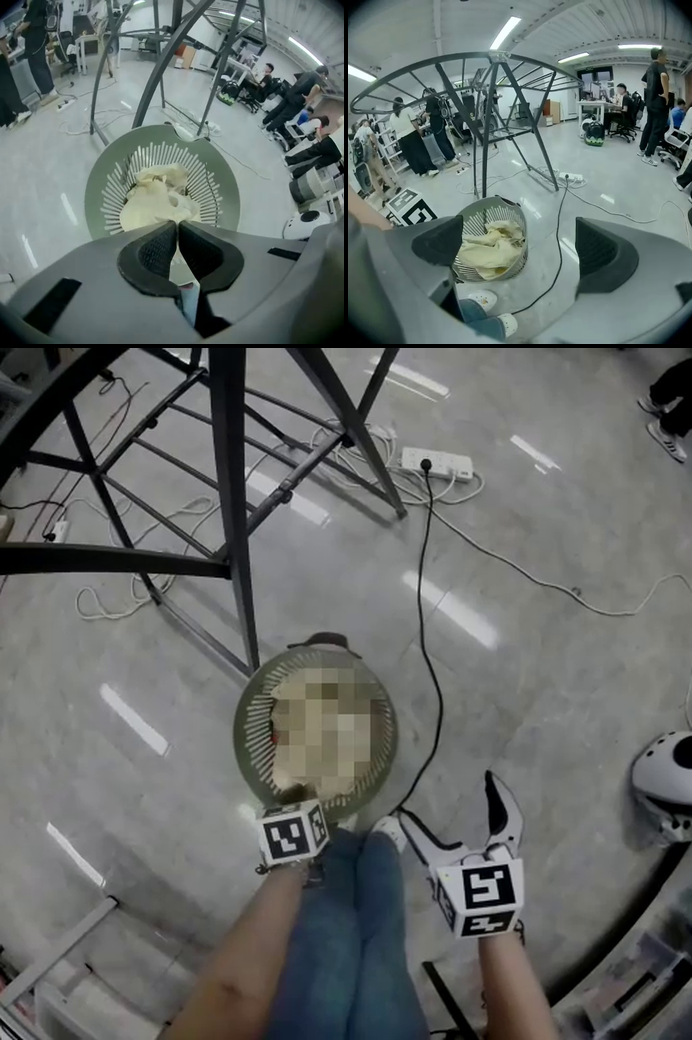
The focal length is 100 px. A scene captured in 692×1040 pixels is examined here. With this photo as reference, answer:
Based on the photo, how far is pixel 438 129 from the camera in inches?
58.10

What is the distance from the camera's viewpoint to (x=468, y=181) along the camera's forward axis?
122.7 centimetres

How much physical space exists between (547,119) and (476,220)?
13.193 ft

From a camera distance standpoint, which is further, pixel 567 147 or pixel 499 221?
pixel 567 147

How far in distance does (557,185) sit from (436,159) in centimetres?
238.1

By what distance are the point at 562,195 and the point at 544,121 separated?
3653mm

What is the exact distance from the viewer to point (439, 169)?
68.92 inches

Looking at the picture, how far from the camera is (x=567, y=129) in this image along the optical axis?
2.924 metres

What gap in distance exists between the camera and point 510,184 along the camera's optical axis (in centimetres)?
103.4

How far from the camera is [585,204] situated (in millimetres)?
677

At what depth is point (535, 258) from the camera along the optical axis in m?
0.444

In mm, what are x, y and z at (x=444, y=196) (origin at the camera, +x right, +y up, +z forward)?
(-897, -289, 1030)

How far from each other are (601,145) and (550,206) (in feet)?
5.328

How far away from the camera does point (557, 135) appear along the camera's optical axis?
7.748ft

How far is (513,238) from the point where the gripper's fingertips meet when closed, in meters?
0.443

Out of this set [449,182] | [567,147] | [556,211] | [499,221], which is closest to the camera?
[499,221]

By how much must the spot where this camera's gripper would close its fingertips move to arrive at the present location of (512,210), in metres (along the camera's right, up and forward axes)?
(-0.027, -0.132, 0.356)

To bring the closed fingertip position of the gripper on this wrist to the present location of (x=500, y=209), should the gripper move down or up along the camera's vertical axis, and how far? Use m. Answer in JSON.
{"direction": "down", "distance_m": 0.144}

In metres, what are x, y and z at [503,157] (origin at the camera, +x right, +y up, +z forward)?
(-0.277, 0.243, 1.684)

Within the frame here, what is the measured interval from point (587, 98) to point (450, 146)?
3.232m

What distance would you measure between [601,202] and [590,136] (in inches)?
52.78

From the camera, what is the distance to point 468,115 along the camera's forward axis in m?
0.342

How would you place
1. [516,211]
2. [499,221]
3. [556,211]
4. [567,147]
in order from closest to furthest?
[516,211] → [499,221] → [556,211] → [567,147]

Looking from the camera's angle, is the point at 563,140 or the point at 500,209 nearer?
the point at 500,209

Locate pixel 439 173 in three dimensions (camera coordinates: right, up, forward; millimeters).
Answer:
(-1503, -26, 1611)

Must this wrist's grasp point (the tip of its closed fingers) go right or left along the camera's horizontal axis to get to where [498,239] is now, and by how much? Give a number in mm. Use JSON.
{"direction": "left", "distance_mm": 98}

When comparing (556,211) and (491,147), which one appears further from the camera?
(491,147)
